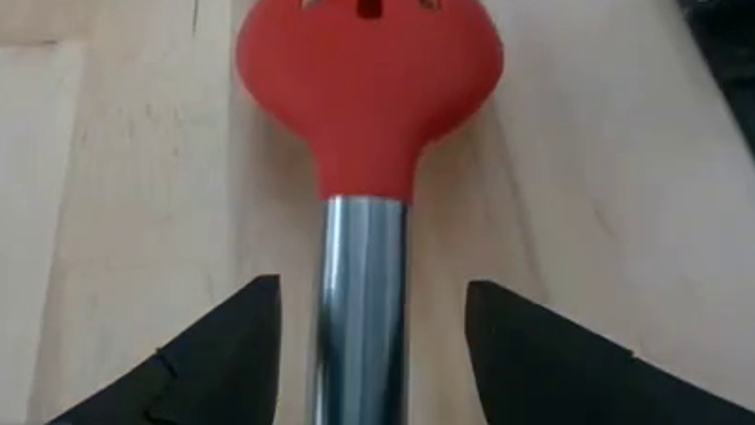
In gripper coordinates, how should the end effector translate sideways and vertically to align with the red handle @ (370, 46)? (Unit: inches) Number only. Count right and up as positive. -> [0.1, 1.6]
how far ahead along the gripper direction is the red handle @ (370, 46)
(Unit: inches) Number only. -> 1.8
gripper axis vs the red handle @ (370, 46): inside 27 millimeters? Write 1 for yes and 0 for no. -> 0
